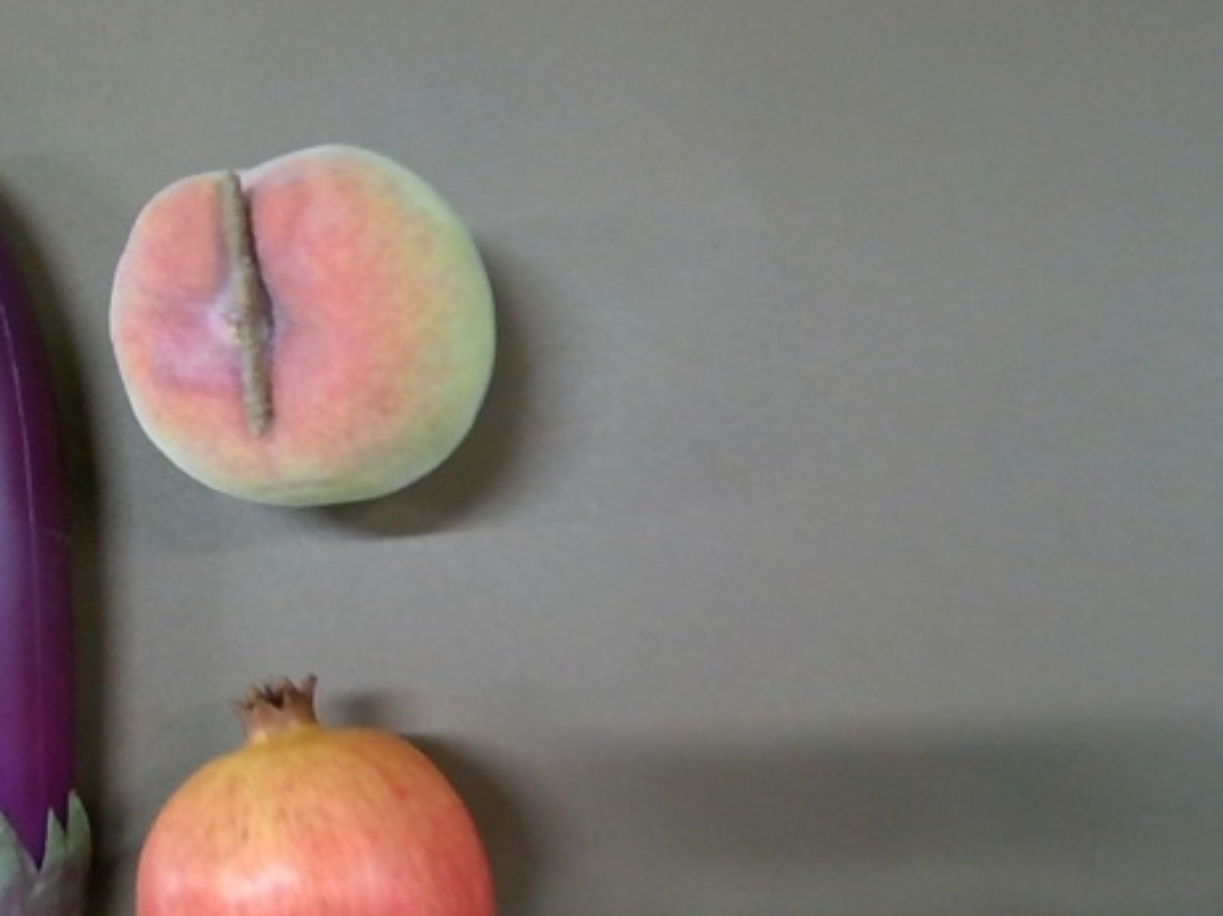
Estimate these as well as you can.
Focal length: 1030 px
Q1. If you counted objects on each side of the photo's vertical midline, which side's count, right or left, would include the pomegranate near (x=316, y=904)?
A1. Left

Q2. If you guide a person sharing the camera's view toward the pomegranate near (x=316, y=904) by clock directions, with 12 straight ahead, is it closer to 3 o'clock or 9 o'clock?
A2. 9 o'clock

